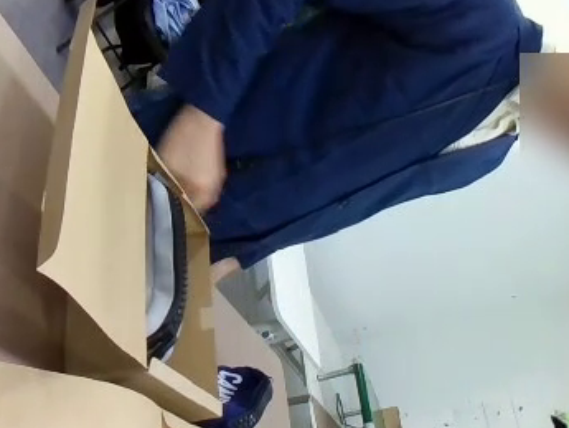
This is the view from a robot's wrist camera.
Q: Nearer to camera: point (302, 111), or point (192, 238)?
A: point (192, 238)
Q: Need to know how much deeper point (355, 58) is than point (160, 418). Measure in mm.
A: 329 millimeters
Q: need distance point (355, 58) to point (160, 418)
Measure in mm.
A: 545 millimeters
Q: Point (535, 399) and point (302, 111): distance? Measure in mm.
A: 3341 millimeters
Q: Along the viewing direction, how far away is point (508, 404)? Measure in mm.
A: 3502 millimeters
